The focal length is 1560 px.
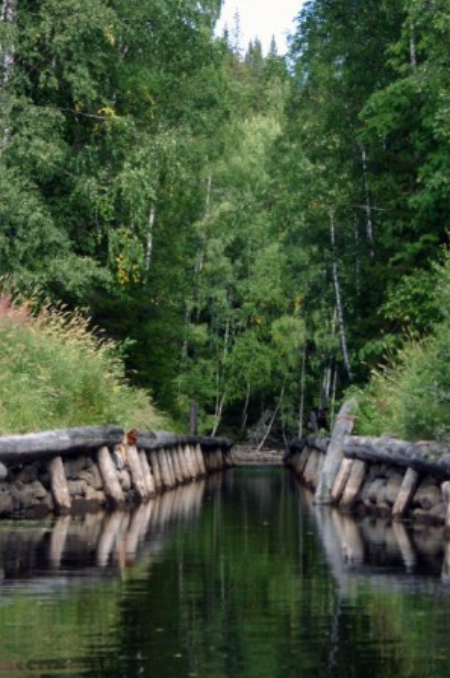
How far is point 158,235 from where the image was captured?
41.6m

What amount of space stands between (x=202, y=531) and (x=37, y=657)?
381 inches

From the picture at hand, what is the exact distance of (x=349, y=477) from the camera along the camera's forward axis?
23846mm

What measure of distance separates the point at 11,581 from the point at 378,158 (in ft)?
84.7

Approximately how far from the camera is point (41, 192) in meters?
31.8

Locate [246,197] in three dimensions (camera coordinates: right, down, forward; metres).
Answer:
(0.91, -6.08, 66.99)

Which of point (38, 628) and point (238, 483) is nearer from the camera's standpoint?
point (38, 628)

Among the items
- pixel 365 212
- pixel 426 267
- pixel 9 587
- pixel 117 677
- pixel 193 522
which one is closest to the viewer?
pixel 117 677

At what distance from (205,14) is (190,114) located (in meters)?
2.58

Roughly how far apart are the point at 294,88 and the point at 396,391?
68.0ft

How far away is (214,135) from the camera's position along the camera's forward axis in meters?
43.7

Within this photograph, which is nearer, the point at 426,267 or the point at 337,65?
the point at 426,267

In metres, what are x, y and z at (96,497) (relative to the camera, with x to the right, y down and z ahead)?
(-1.76, 2.16, 21.45)

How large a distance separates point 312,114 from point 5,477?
1101 inches

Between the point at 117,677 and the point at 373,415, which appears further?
the point at 373,415

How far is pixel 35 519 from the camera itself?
18030 mm

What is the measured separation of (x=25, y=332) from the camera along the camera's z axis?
2236 cm

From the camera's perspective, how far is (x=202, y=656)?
8.30 metres

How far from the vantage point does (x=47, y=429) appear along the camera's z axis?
20.8 metres

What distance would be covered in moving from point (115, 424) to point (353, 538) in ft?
24.8

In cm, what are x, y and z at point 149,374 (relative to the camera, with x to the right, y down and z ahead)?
(-186, 87, 3835)

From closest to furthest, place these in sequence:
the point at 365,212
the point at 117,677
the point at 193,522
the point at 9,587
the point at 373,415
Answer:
the point at 117,677 → the point at 9,587 → the point at 193,522 → the point at 373,415 → the point at 365,212

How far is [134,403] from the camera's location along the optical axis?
99.2 ft
